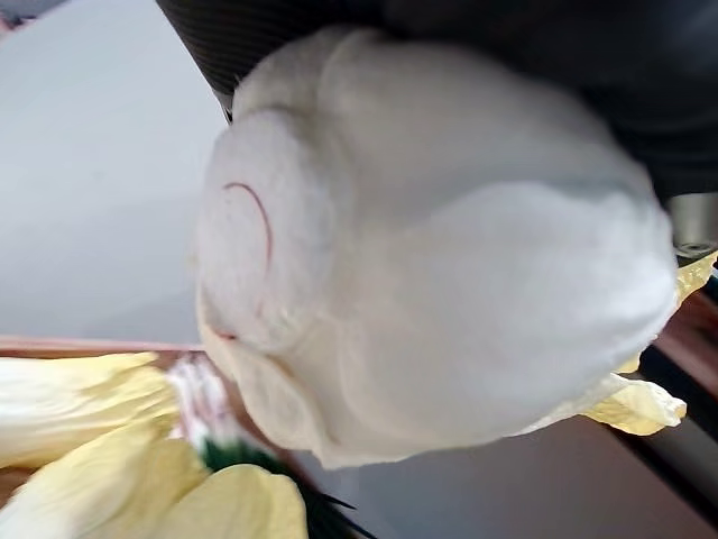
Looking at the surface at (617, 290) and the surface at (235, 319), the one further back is the surface at (235, 319).
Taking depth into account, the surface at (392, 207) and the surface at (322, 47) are 3 cm apart.
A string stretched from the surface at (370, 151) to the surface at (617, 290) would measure 5 cm.
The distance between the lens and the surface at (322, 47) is 6 cm.
